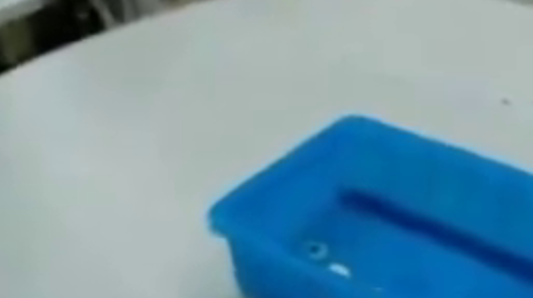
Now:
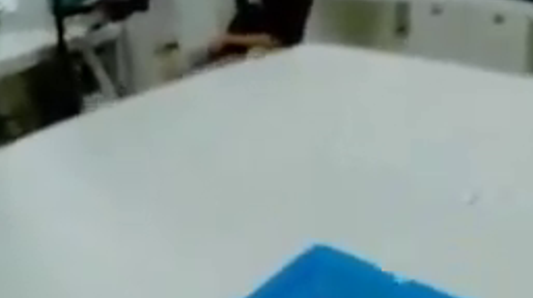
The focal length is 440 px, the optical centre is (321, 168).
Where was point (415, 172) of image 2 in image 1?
[442, 77]
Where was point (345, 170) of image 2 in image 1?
[367, 73]
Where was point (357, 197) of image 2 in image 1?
[383, 96]
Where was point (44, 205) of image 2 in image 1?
[46, 117]
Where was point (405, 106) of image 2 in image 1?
[425, 23]
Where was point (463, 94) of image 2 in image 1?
[483, 16]
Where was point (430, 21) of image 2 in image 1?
out of view
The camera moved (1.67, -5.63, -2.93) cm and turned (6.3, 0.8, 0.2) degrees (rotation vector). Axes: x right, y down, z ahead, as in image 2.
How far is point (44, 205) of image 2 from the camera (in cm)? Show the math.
Match in image 1: (46, 117)
Lens distortion: too large to triangulate
Depth ≈ 46.2 cm
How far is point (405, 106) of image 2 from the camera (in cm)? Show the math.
Match in image 1: (425, 23)
Lens distortion: too large to triangulate
Depth ≈ 73.1 cm
